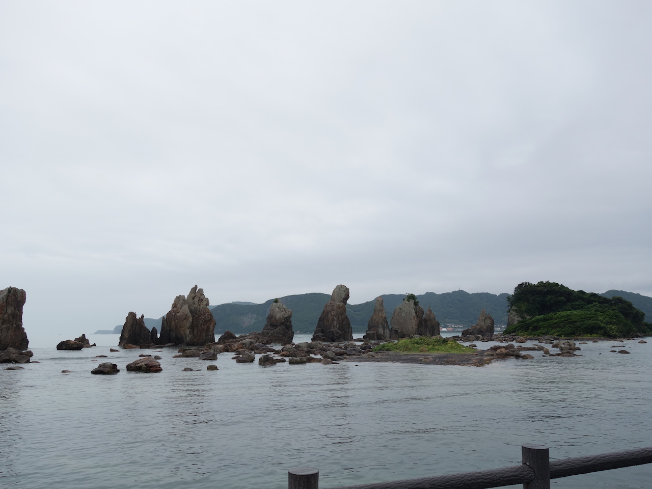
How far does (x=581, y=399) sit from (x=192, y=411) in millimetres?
20953

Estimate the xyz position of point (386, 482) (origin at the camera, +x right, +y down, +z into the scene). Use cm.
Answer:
(67, 262, 464)

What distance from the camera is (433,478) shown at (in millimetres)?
5043

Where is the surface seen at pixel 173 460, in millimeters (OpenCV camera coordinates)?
(-4874, 6916, 13492)

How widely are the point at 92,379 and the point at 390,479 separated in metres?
32.4

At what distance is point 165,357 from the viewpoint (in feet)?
202

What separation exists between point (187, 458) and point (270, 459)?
8.91ft

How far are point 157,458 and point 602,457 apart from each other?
1293 cm

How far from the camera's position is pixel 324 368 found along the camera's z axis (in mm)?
43000

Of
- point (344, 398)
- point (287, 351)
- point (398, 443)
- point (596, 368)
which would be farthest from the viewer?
point (287, 351)

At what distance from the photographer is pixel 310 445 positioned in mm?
14930

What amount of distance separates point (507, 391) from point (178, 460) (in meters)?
20.6

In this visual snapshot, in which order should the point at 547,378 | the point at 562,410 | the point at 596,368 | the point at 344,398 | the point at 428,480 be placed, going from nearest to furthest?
the point at 428,480 < the point at 562,410 < the point at 344,398 < the point at 547,378 < the point at 596,368

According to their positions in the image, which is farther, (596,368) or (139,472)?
(596,368)

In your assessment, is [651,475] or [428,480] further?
[651,475]

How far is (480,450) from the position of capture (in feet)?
46.5

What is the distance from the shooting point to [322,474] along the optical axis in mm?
12016

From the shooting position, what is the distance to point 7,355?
2092 inches

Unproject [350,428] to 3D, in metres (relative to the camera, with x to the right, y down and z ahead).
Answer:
(1.01, 7.63, 17.48)

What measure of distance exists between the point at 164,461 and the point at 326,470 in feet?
17.2

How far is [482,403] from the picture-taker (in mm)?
22219

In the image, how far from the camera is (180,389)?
28672mm

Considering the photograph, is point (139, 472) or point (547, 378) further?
point (547, 378)
